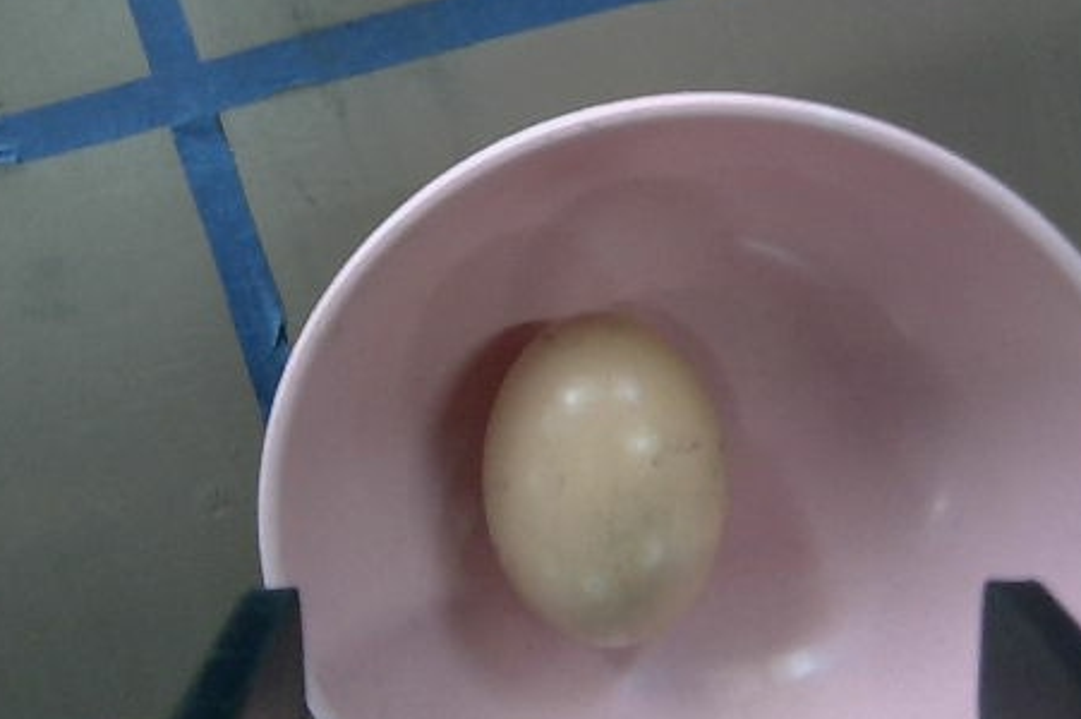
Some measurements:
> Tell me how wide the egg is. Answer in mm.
42 mm
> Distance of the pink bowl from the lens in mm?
193 mm
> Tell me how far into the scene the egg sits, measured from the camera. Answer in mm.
185 mm
